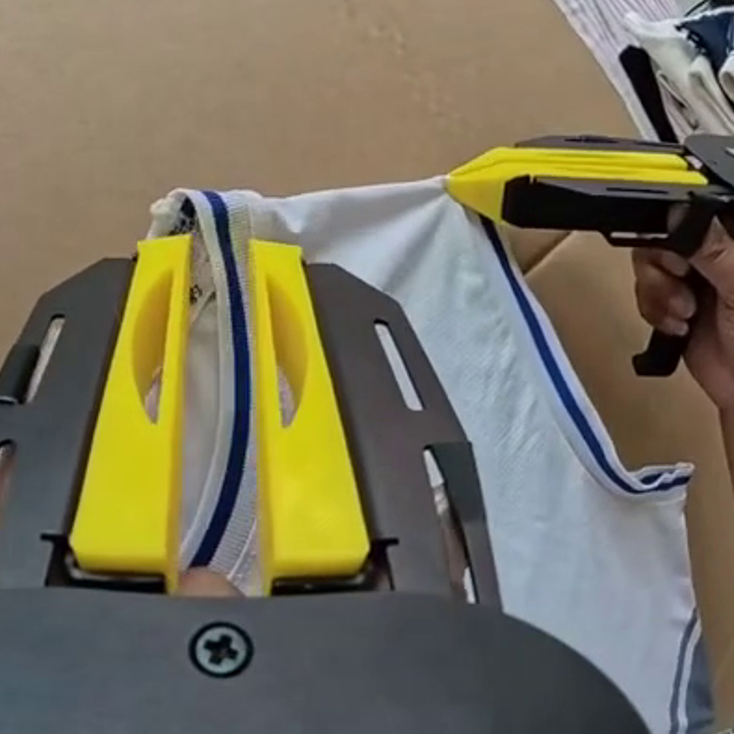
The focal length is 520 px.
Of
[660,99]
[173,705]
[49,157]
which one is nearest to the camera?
[173,705]

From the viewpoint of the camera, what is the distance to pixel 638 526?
0.317 metres

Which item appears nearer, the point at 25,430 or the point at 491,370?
the point at 25,430

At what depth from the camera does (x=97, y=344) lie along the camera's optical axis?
83mm

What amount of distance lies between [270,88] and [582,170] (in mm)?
142

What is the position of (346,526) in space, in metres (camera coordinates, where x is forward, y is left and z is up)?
(0.074, 0.002, -0.022)

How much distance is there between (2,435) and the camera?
67 mm

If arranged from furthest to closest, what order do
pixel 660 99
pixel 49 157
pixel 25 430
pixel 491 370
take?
pixel 660 99
pixel 491 370
pixel 49 157
pixel 25 430

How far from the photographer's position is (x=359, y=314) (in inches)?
4.03

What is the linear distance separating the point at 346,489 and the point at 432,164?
0.725ft

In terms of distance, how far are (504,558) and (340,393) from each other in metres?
0.192

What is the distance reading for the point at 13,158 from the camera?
0.139 meters

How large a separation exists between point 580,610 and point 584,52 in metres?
0.451

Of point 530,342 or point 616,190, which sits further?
point 530,342

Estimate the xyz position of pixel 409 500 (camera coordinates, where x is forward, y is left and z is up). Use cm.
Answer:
(7.9, -0.7, -2.0)

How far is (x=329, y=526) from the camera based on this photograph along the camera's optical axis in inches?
2.89

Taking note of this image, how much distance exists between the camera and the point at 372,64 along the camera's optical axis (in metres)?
0.249

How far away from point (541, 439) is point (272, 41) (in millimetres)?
234

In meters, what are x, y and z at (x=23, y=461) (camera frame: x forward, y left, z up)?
(0.065, 0.048, -0.016)

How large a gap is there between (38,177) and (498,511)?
0.239m

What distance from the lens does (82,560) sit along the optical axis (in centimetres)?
6.1

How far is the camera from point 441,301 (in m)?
0.238
